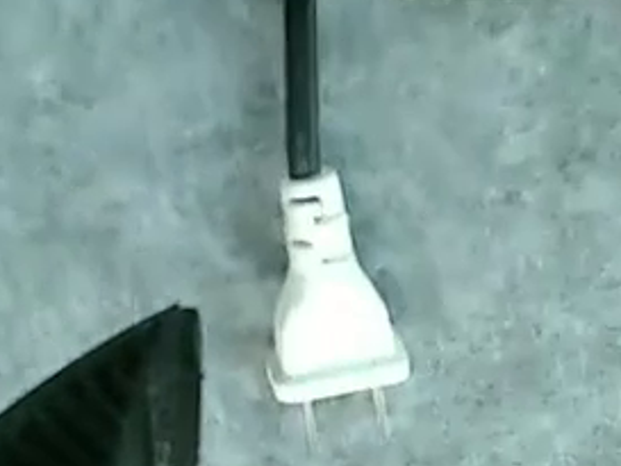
[request] What is the depth value of the white two-prong plug at column 330, row 321?
A: 5.2 centimetres
B: 32.2 centimetres
C: 17.5 centimetres
D: 9.5 centimetres
[reply] C
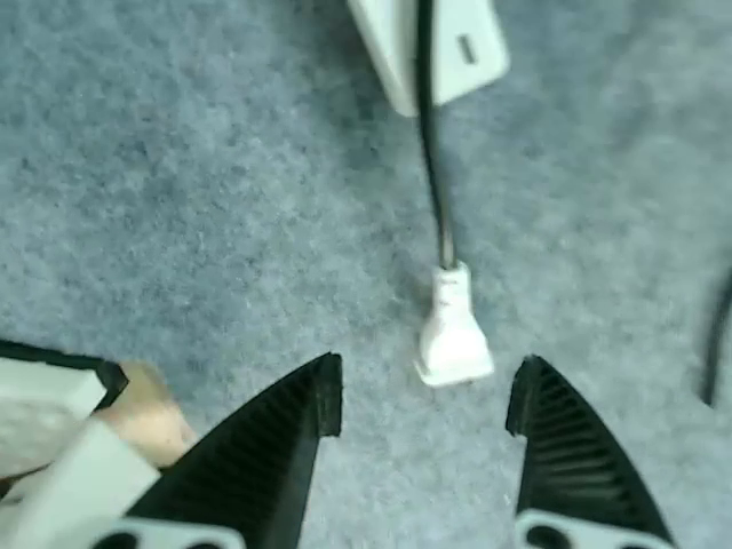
[request] What is the depth value of the white outlet socket at column 482, row 33?
A: 24.8 centimetres
B: 12.2 centimetres
[reply] B
